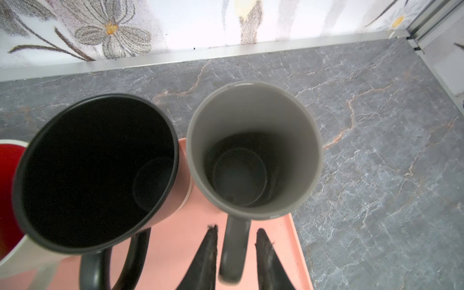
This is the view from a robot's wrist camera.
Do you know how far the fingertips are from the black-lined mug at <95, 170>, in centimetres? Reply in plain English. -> The gap is 12.0 centimetres.
